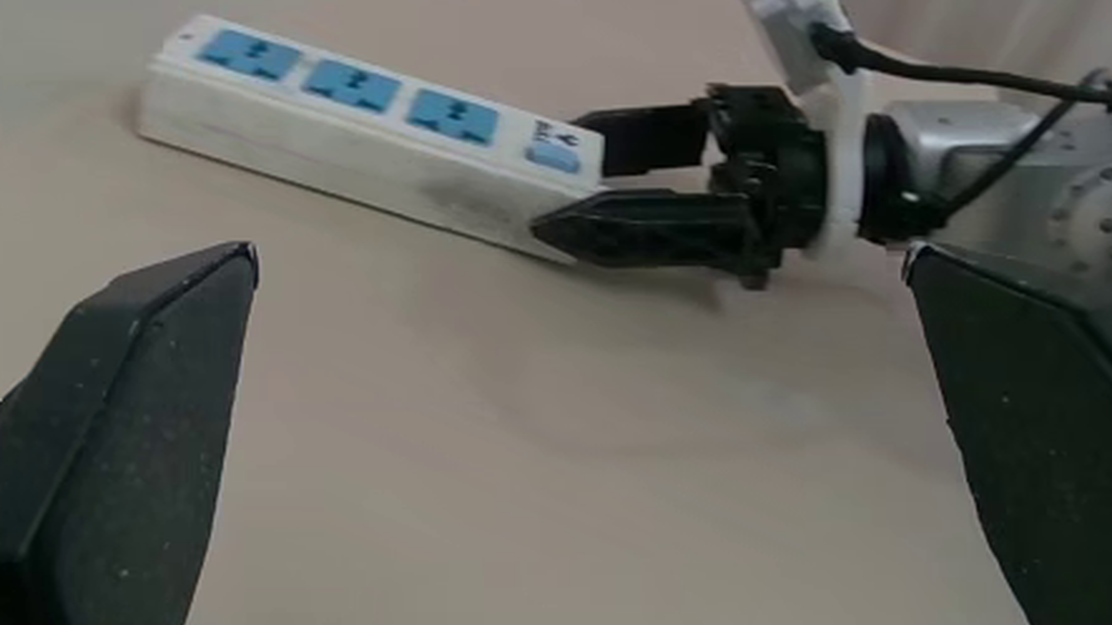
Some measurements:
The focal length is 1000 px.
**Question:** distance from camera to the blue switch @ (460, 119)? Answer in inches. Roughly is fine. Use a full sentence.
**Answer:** The distance from the camera to the blue switch @ (460, 119) is 15 inches.

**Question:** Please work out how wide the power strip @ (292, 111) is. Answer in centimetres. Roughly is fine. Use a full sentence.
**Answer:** A grasp on the power strip @ (292, 111) requires a jaw opening of about 5 centimetres.

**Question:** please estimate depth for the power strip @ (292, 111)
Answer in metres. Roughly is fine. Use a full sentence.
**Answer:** The range from the camera to the power strip @ (292, 111) is 0.36 metres.

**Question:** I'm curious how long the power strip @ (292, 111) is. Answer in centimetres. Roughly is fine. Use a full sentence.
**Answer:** Taking its longest dimension, the power strip @ (292, 111) measures about 17 centimetres.

